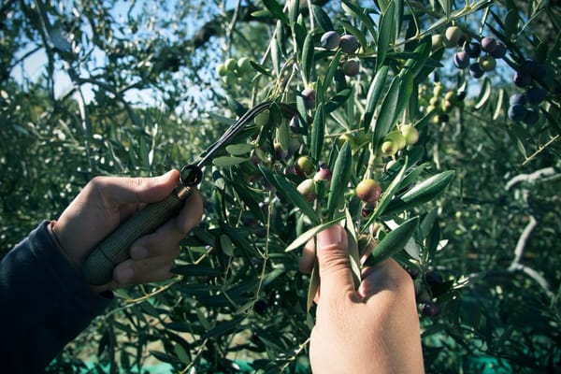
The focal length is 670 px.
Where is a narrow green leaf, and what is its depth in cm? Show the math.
Pixel: (352, 249)
Endpoints: (347, 208), (357, 288)
Size in the image = √((357 - 347)² + (288 - 208)²) = 81 px
Real size ≈ 5.2 cm
Distance from the camera = focal length × real size / size in the image = 670 × 5.2 / 81 = 43.0 cm
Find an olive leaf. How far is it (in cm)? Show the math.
Pixel: (339, 179)
Endpoints: (331, 218), (348, 143)
Size in the image = √((348 - 331)² + (218 - 143)²) = 77 px
Real size ≈ 5.0 cm
Distance from the camera = focal length × real size / size in the image = 670 × 5.0 / 77 = 43.5 cm
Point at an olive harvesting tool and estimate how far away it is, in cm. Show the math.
Pixel: (161, 208)
Endpoints: (86, 279), (282, 103)
Size in the image = √((282 - 86)² + (279 - 103)²) = 263 px
Real size ≈ 20.5 cm
Distance from the camera = focal length × real size / size in the image = 670 × 20.5 / 263 = 52.2 cm
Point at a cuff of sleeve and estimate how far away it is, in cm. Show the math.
Pixel: (66, 272)
Endpoints: (35, 230), (99, 313)
Size in the image = √((99 - 35)² + (313 - 230)²) = 105 px
Real size ≈ 9.0 cm
Distance from the camera = focal length × real size / size in the image = 670 × 9.0 / 105 = 57.4 cm
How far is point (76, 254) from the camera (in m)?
0.584
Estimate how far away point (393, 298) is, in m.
0.431
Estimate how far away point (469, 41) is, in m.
0.610
